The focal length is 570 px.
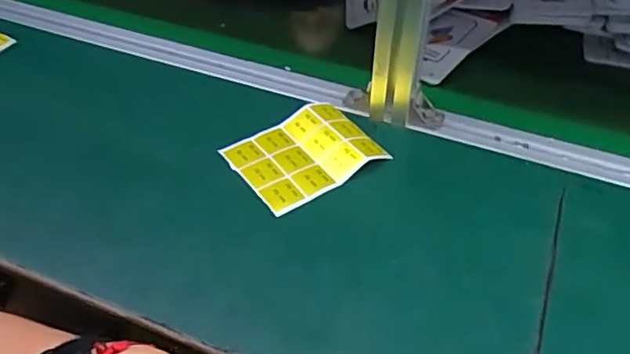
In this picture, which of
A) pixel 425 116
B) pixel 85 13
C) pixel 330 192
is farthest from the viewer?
pixel 85 13

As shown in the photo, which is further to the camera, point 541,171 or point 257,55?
point 257,55

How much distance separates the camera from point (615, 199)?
510mm

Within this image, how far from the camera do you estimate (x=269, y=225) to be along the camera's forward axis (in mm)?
492

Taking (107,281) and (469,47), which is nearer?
(107,281)

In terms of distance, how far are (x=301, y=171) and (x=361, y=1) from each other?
0.34 m

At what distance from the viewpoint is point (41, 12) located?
2.423 feet

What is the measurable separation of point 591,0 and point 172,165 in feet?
1.64

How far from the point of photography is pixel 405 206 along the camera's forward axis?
1.642 ft

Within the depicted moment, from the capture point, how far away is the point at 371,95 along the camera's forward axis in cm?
59.3

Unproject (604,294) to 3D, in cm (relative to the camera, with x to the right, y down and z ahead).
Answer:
(21.6, 8.8, 42.4)

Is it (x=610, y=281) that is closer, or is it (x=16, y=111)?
(x=610, y=281)

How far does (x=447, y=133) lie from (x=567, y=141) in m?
0.12

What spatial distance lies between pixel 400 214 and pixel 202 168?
8.05 inches

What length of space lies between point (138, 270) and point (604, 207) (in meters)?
0.40

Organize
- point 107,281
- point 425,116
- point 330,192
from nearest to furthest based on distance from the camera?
point 107,281
point 330,192
point 425,116

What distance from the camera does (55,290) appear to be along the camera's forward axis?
0.44 metres

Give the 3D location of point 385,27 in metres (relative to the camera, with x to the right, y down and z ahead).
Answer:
(0.067, -0.141, 0.539)

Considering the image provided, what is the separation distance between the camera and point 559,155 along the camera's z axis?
553 mm

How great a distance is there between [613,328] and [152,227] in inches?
15.05

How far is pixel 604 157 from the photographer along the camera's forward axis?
0.55 m

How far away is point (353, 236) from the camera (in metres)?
0.48

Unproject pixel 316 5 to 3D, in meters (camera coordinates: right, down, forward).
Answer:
(0.002, -0.234, 0.777)
